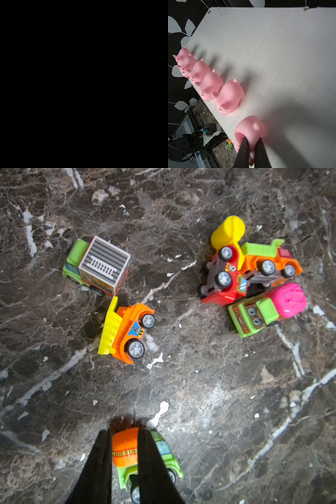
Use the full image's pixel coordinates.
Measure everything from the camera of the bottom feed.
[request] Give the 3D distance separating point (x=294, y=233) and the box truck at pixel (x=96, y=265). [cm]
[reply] It's about 21.5cm.
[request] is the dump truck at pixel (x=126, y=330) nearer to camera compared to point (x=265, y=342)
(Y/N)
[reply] Y
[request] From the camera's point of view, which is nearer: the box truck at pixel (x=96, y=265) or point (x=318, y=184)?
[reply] The box truck at pixel (x=96, y=265) is closest.
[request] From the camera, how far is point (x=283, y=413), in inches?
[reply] 8.3in or so.
